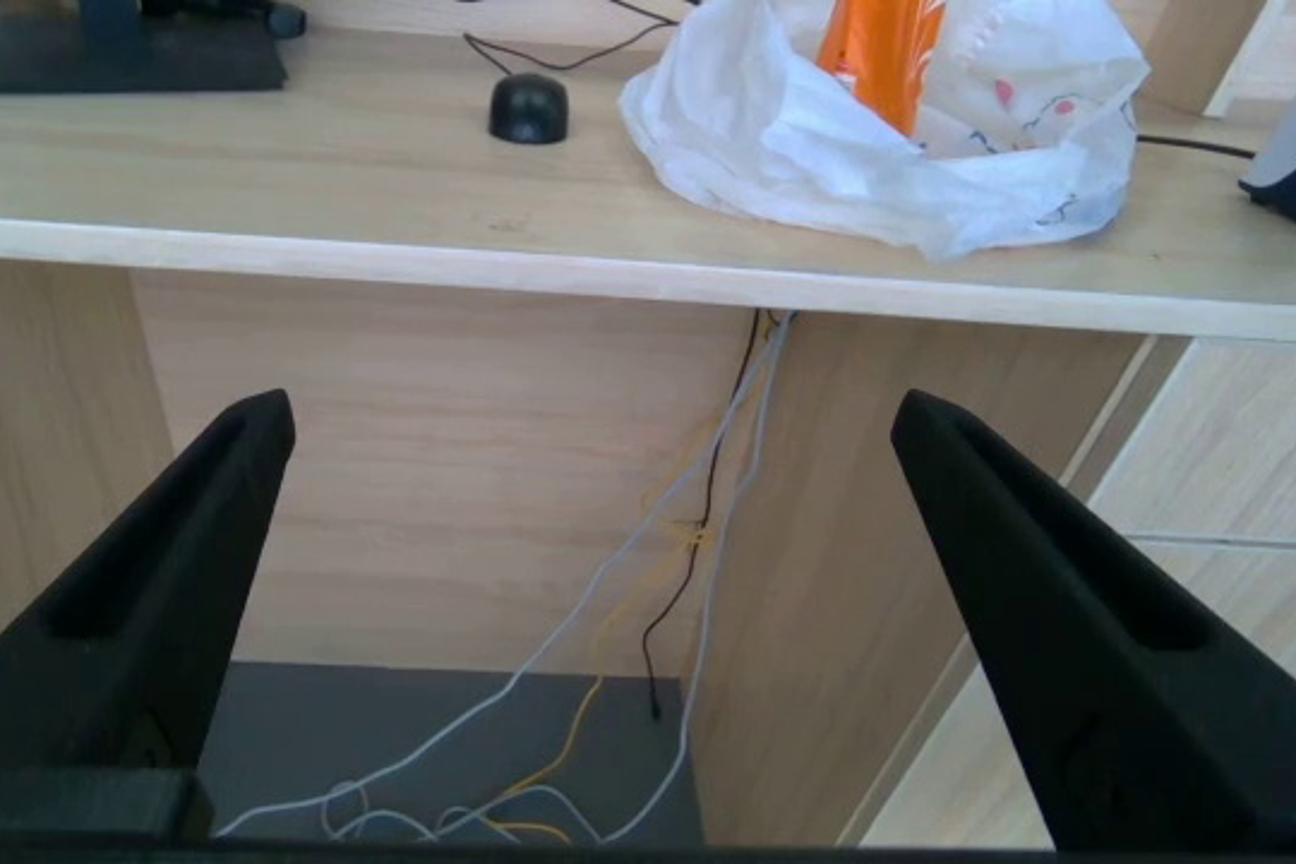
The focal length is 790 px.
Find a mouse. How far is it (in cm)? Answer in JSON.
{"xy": [529, 106], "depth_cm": 48.7}
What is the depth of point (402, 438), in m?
0.99
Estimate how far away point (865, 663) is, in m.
0.68
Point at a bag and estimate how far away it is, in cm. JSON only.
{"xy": [769, 147], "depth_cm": 34.3}
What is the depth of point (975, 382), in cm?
54.1
